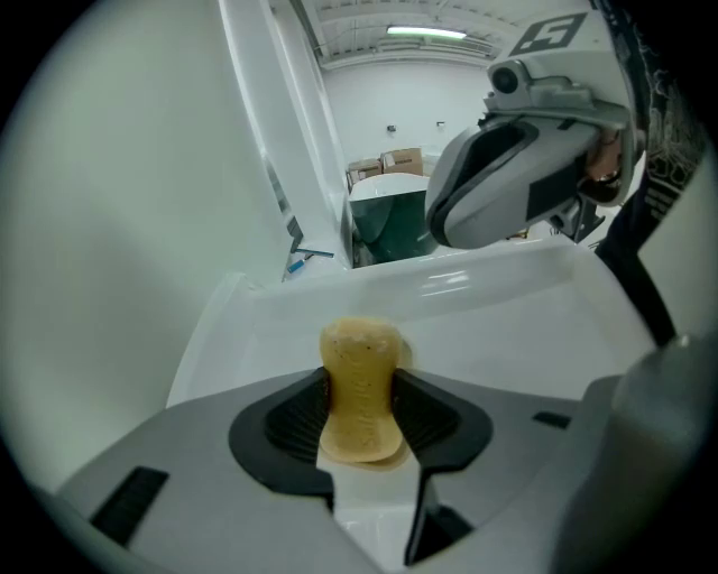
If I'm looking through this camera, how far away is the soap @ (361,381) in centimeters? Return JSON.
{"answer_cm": 8.7}
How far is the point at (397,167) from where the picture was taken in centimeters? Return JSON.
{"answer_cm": 208.6}
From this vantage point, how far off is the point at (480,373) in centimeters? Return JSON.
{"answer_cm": 11.2}
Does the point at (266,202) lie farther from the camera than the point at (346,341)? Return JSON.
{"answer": true}
